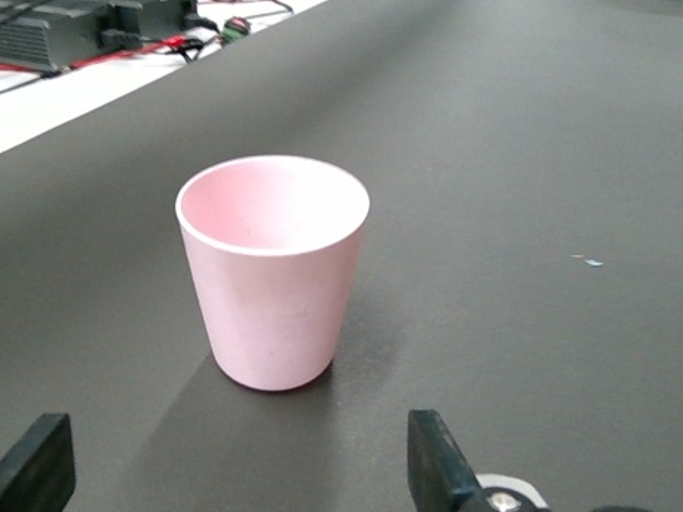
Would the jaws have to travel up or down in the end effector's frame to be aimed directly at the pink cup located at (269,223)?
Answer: Up.
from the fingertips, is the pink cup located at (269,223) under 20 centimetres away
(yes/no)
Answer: Yes.
